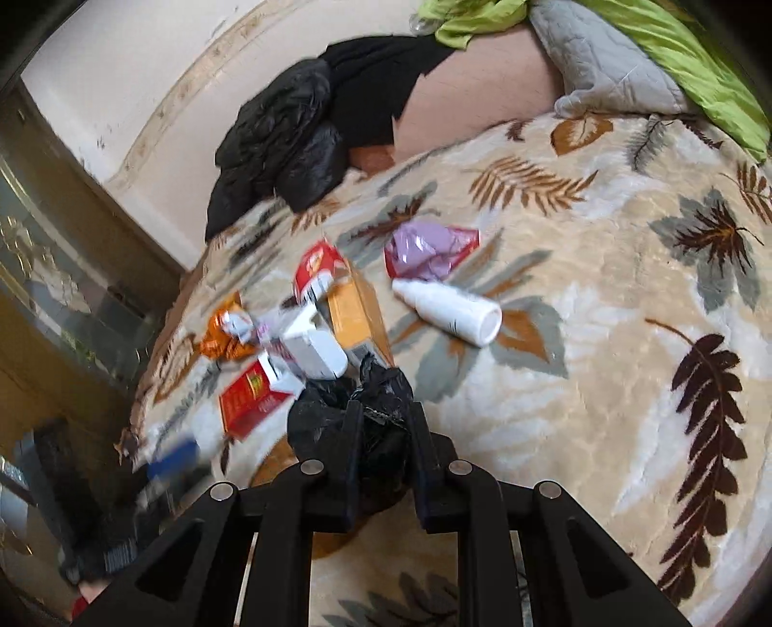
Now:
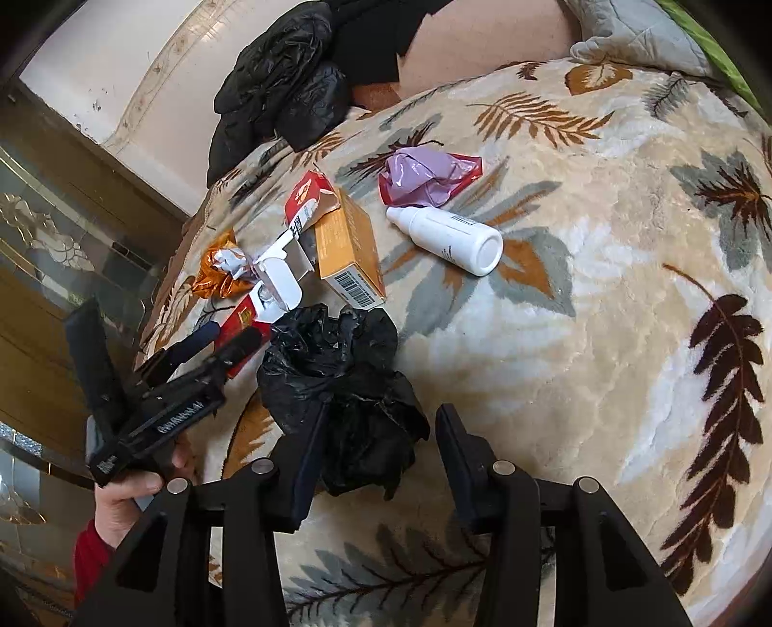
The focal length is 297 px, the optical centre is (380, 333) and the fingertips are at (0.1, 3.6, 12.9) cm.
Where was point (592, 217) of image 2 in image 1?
[581, 282]
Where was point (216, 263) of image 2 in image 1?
[224, 326]
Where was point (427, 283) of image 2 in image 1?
[433, 353]
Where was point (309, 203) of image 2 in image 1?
[323, 275]
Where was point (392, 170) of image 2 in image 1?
[398, 245]
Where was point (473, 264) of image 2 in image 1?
[477, 337]
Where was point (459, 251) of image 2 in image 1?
[463, 326]
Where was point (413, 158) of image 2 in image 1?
[417, 234]
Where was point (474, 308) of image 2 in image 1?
[478, 376]
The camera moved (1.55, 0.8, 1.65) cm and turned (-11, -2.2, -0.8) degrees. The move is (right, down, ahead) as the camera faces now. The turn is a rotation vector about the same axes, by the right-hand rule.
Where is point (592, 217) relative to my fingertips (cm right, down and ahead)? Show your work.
Same point in image 1: (581, 282)
Lens distortion: too large to triangulate
Depth ≈ 14.2 cm
Right of the camera ≈ 13.4 cm
Down from the camera ≈ -7.4 cm
From the fingertips = (right, down, depth) - fingertips = (13.4, -7.4, 14.2) - (0.1, 3.6, 12.9) = (13.3, -11.0, 1.3) cm
Between the fingers? no
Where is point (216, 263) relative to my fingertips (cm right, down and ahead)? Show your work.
Same point in image 1: (224, 326)
Lens distortion: too large to triangulate
Depth ≈ 27.1 cm
Right of the camera ≈ -17.2 cm
Down from the camera ≈ -7.4 cm
From the fingertips = (right, down, depth) - fingertips = (-17.2, -7.4, 27.1) - (0.1, 3.6, 12.9) = (-17.3, -11.0, 14.2) cm
Between the fingers? no
